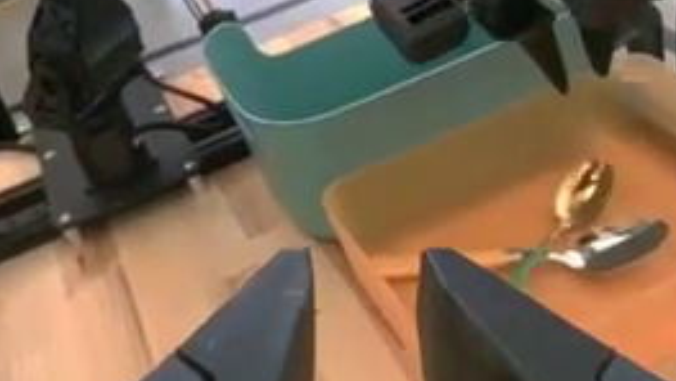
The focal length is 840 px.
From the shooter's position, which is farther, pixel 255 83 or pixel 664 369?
pixel 255 83

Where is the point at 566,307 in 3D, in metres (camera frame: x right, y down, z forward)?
(0.137, 0.069, 0.515)

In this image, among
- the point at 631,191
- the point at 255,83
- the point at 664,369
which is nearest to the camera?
the point at 664,369

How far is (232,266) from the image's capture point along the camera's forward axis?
0.604m

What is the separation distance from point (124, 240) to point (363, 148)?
0.229 metres

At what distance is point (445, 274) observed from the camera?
99 millimetres

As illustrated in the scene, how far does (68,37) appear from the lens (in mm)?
583

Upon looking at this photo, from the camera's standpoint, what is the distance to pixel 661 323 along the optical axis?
44.8cm

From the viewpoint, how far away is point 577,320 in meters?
0.506

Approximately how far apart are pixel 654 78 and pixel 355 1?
7.762ft

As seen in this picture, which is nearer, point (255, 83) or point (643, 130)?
point (643, 130)

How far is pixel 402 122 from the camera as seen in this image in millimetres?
536

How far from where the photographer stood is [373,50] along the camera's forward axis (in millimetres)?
707

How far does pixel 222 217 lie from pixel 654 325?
331 mm

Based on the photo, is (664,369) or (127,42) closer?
(664,369)

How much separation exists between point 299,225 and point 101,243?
0.168 metres

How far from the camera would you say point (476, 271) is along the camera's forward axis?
9.9 cm

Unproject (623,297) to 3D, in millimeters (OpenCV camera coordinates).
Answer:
(171, 63, 515)

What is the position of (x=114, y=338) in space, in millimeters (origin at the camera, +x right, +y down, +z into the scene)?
(-154, 101, 573)

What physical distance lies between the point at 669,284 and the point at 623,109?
219 millimetres

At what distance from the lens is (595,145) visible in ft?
2.033

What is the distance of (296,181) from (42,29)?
0.719ft

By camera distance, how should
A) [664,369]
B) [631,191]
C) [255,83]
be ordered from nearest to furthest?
1. [664,369]
2. [631,191]
3. [255,83]
